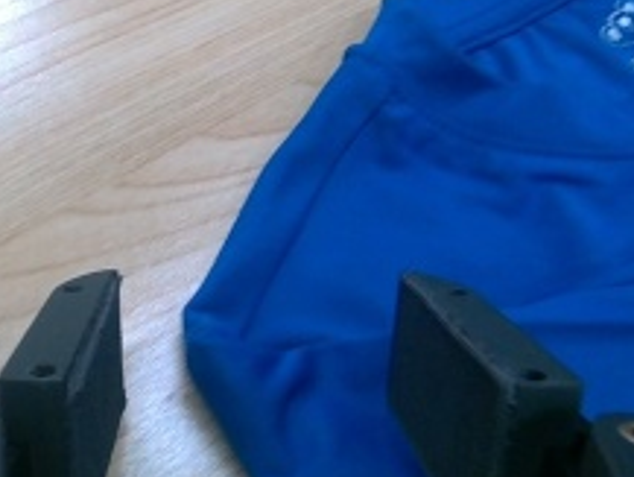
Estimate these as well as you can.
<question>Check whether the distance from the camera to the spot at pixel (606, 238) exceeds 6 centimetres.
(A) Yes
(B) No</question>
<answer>A</answer>
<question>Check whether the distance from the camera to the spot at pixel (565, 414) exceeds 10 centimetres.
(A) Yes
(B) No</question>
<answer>B</answer>
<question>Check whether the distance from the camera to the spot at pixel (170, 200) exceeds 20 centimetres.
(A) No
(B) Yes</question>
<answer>A</answer>
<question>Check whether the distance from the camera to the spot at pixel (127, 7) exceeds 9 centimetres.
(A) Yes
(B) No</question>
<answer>A</answer>
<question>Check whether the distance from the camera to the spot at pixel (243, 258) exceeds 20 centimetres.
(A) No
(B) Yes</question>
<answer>A</answer>
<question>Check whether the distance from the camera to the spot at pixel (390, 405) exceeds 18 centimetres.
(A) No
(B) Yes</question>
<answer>A</answer>
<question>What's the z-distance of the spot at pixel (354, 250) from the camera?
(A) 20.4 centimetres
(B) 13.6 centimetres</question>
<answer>B</answer>
